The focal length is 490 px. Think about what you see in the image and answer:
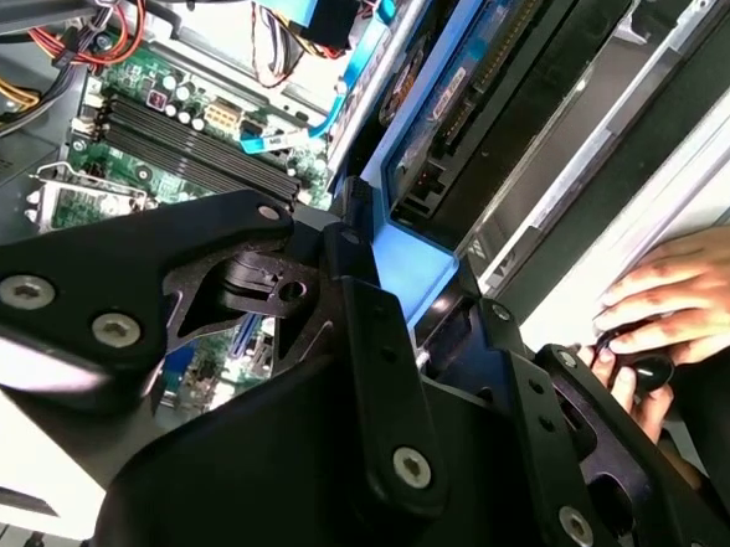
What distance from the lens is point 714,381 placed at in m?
0.533

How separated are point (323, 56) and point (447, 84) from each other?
0.503ft

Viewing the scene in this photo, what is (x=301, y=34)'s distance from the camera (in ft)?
0.406

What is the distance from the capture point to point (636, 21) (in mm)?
160

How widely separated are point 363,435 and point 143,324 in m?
0.034

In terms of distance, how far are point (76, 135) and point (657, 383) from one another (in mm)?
483

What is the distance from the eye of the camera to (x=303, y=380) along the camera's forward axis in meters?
0.080

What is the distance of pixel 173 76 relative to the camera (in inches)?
11.87

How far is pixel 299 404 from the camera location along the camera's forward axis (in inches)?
2.96

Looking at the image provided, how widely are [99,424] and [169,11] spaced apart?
0.990 feet

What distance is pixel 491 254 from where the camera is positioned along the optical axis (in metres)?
0.213

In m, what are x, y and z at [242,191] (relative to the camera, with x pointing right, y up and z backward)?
(-0.028, 0.019, -0.111)

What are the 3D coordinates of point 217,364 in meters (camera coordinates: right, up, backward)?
(-0.130, -0.080, -0.438)

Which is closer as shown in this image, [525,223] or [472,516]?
[472,516]

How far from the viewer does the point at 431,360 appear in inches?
5.21

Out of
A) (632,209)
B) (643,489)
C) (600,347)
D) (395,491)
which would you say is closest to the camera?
(395,491)

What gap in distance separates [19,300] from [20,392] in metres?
0.012

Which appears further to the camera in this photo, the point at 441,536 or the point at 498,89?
the point at 498,89

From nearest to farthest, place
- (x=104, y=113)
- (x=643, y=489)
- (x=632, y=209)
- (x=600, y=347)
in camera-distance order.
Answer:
(x=643, y=489) → (x=104, y=113) → (x=632, y=209) → (x=600, y=347)

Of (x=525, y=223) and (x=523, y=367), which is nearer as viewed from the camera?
(x=523, y=367)

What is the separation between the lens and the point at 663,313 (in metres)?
0.382

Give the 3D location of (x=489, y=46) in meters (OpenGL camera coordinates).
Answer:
(0.031, 0.057, -0.121)

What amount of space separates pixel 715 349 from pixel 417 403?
41.8 cm
